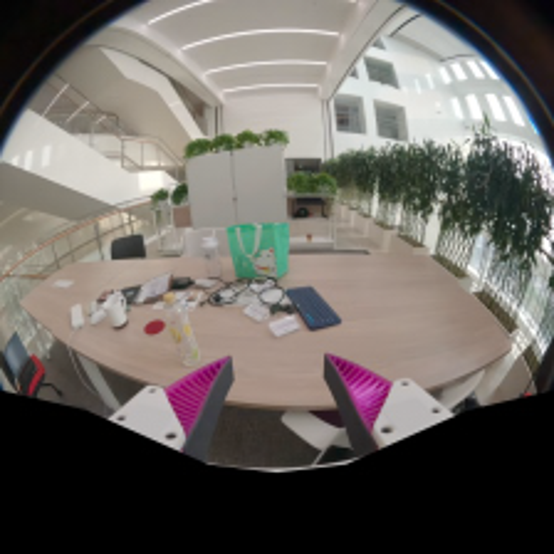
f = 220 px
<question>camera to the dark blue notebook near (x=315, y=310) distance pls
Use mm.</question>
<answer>Its depth is about 760 mm.</answer>
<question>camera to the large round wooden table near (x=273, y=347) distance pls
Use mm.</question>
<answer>Its depth is about 615 mm.</answer>
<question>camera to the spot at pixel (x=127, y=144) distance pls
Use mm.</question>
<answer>Its depth is about 3756 mm.</answer>
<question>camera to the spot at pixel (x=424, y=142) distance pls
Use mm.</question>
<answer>Its depth is about 1928 mm.</answer>
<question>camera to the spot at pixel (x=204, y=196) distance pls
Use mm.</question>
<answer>Its depth is about 3181 mm.</answer>
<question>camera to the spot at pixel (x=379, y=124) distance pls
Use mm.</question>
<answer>Its depth is about 4983 mm.</answer>
